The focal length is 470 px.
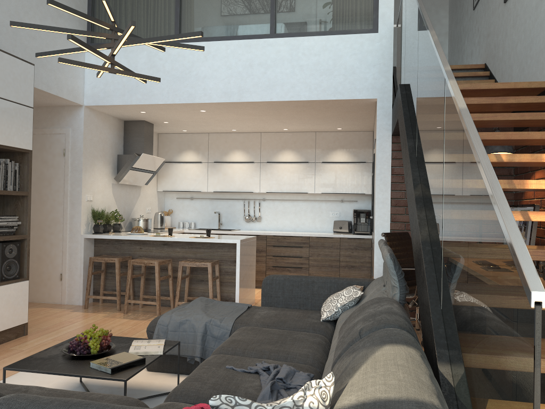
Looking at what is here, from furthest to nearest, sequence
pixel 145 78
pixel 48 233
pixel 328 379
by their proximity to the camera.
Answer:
pixel 48 233
pixel 145 78
pixel 328 379

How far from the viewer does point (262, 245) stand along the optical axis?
710 cm

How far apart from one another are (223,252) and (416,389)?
4.48m

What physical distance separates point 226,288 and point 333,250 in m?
1.98

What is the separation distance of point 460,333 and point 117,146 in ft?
19.0

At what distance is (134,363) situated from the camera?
2.52 metres

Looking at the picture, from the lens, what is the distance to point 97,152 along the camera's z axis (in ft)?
19.7

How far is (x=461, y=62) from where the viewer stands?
7.54 m

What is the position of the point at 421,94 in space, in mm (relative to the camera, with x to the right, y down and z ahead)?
(856, -632, 2715)

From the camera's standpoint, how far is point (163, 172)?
7705 millimetres

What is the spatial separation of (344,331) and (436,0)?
332 inches

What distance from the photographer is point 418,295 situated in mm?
2279

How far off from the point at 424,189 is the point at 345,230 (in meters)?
4.79

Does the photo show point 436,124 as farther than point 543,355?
Yes

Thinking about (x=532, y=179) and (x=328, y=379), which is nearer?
(x=328, y=379)

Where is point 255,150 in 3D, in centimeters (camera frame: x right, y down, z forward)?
(-26, -84, 741)

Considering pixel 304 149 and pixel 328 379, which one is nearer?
pixel 328 379

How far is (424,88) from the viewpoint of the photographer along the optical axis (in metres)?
2.57

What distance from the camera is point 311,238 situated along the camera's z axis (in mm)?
6954

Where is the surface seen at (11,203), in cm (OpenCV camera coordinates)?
(-241, -1, 435)

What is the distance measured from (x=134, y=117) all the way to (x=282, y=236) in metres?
2.67

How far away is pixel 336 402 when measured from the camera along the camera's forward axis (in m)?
1.36

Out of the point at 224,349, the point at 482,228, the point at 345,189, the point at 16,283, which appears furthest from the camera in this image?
the point at 345,189
